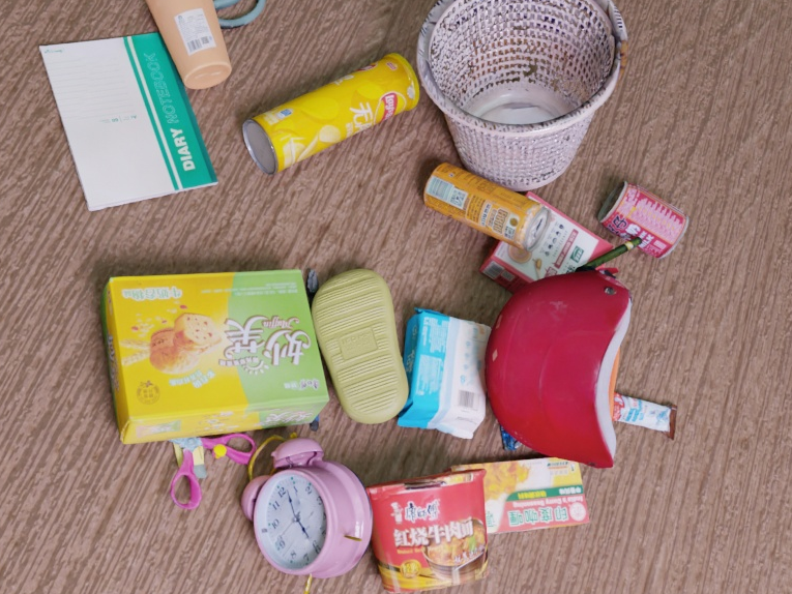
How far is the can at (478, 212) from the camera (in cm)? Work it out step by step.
Edges: (427, 179), (544, 230)
Real size parallel to the image plane ≈ 15.0 cm
Apparent size = √((544 − 427)² + (230 − 179)²) = 128 px
Focal length ≈ 950 px
Distance from the camera = focal length × real size / apparent size = 950 × 15.0 / 128 = 111.3 cm
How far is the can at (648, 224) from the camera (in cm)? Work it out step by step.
Edges: (607, 196), (680, 240)
Real size parallel to the image plane ≈ 10.7 cm
Apparent size = √((680 − 607)² + (240 − 196)²) = 85 px
Distance from the camera = focal length × real size / apparent size = 950 × 10.7 / 85 = 119.6 cm
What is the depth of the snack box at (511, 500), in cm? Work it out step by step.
Edges: (451, 467), (588, 521)
Real size parallel to the image plane ≈ 16.4 cm
Apparent size = √((588 − 451)² + (521 − 467)²) = 147 px
Distance from the camera = focal length × real size / apparent size = 950 × 16.4 / 147 = 106.0 cm
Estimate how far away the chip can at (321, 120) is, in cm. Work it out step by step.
Edges: (249, 152), (416, 75)
Real size parallel to the image plane ≈ 21.9 cm
Apparent size = √((416 − 249)² + (152 − 75)²) = 184 px
Distance from the camera = focal length × real size / apparent size = 950 × 21.9 / 184 = 113.1 cm
